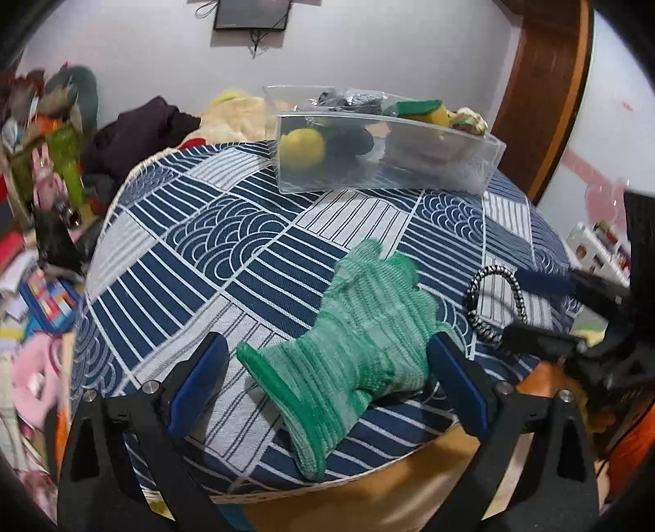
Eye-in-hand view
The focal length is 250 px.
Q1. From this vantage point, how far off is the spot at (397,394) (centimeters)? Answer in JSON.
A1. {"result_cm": 10.6}

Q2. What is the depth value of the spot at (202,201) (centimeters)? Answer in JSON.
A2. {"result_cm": 19.5}

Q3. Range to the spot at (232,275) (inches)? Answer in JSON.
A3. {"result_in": 5.8}

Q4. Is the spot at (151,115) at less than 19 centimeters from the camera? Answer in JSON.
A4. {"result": false}

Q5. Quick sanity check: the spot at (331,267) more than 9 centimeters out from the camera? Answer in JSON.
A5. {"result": true}

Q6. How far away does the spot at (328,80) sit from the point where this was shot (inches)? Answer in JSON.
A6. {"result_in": 49.5}

